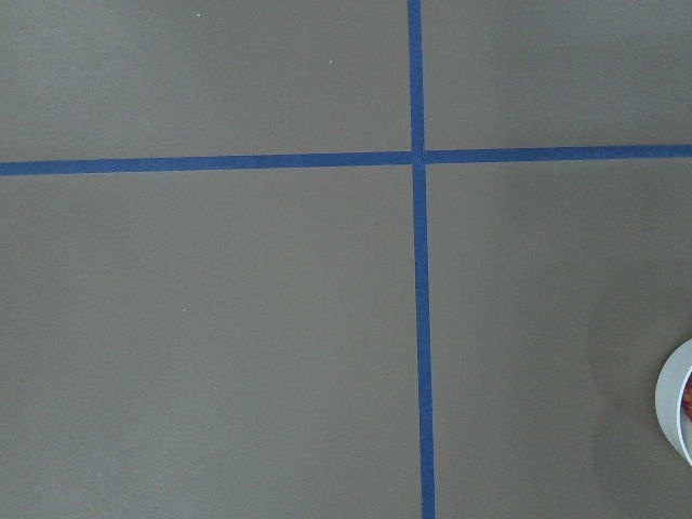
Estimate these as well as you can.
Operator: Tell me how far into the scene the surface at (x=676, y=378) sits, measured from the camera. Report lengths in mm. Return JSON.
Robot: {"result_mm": 335}
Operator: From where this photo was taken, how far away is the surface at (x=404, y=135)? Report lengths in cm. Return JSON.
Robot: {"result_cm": 37.1}
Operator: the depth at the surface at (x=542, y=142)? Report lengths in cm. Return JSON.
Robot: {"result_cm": 37.2}
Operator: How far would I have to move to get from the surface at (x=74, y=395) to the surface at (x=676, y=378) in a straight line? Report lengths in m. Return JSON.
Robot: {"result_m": 0.425}
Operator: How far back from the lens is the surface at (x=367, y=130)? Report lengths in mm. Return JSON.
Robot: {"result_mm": 371}
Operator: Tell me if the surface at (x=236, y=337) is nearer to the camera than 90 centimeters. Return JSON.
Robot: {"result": true}
